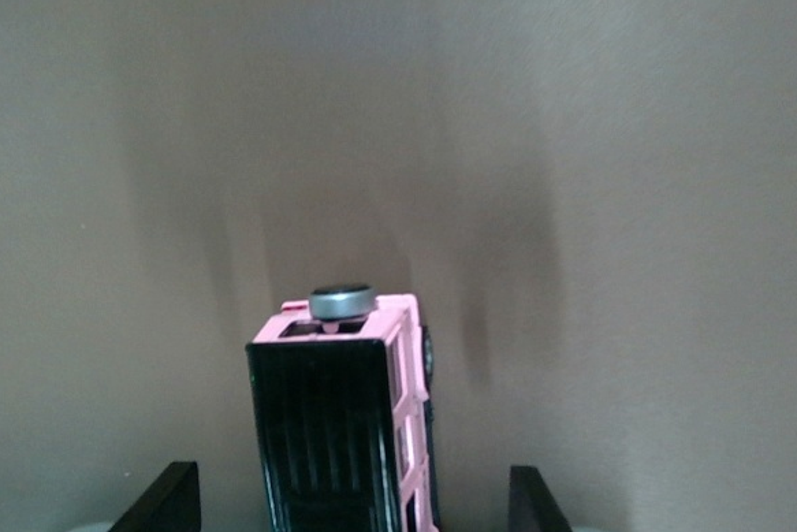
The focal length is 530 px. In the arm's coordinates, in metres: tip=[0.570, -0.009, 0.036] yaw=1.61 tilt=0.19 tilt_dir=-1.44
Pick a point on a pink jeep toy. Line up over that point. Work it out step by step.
Pink jeep toy: at (358, 432)
Where the gripper would land: (359, 476)
Gap right in the picture ≈ 0.004 m
Gap up in the picture ≈ 0.019 m
Picture right, in the arm's axes = (cos(yaw), sin(yaw)) = (cos(1.61), sin(1.61)) = (-0.039, 0.999)
Picture up, in the arm's axes = (-sin(yaw), cos(yaw)) = (-0.999, -0.039)
Move = gap right · picture right + gap up · picture up = 0.004 · (-0.039, 0.999) + 0.019 · (-0.999, -0.039) = (-0.019, 0.003) m
New position = tip + move = (0.570, -0.009) + (-0.019, 0.003) = (0.551, -0.006) m
Length of the move = √((-0.019)² + 0.003²) = 0.019 m
Already lined up (within 0.02 m)? 0.019 < 0.02, so yes
